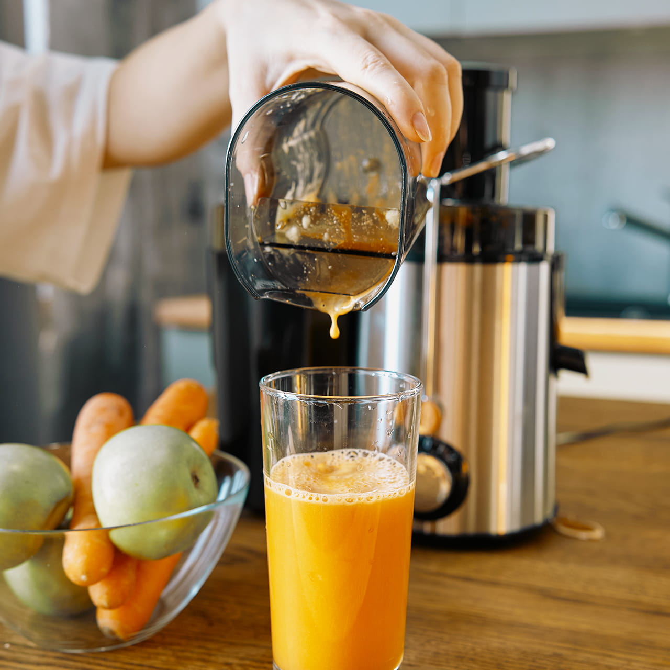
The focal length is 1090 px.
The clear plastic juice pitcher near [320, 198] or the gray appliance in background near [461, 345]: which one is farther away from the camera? the gray appliance in background
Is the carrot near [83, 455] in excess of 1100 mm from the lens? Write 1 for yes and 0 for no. 0
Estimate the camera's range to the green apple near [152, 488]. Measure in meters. approximately 0.589 m
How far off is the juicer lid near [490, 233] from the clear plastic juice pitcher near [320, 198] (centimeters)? approximately 14.8 cm
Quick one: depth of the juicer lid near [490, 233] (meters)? approximately 0.719 m
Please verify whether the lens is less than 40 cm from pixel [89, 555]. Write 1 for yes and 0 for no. 0
